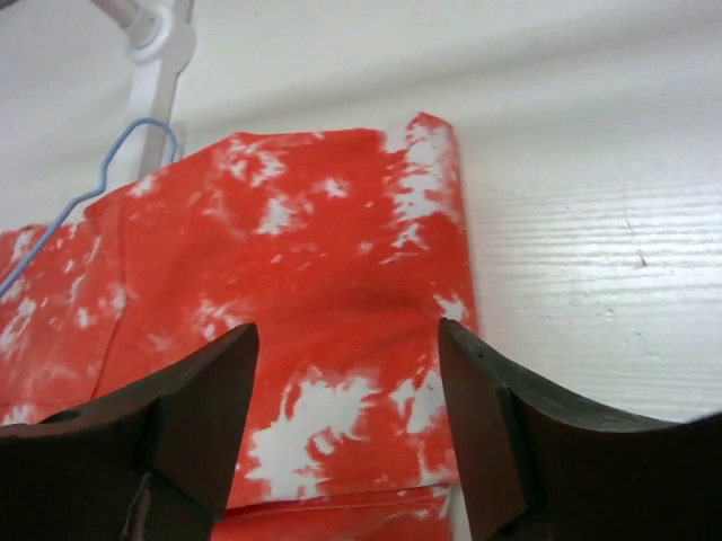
> what is distance between the cloth @ x=316, y=259 and the spot at x=452, y=210
A rough figure will do.
approx. 8 cm
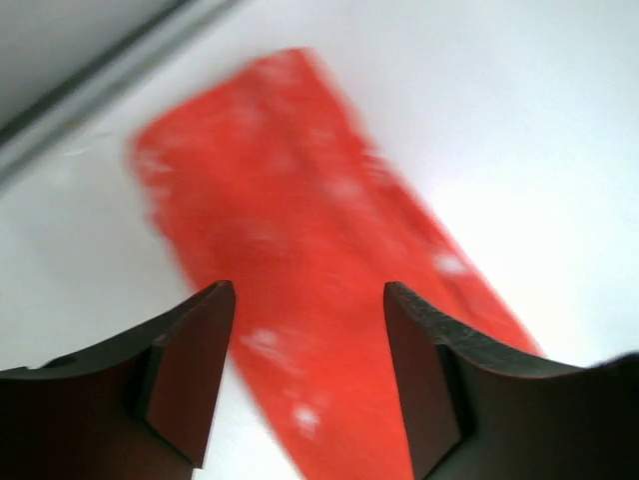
> what is distance between the blurred fabric @ x=301, y=221 and the spot at x=72, y=35
A rough figure will do.
approx. 20 cm
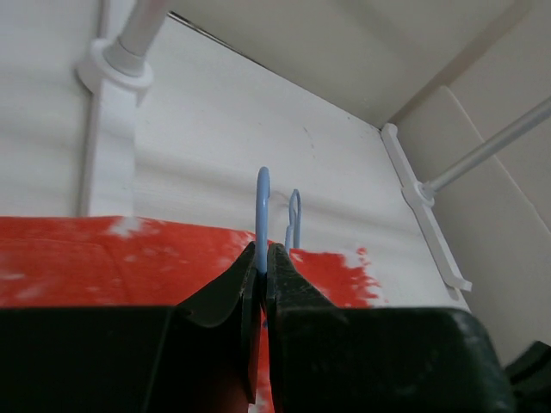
> what is distance between the spot at x=69, y=40 and the spot at x=420, y=27
A rough figure will do.
approx. 55 cm
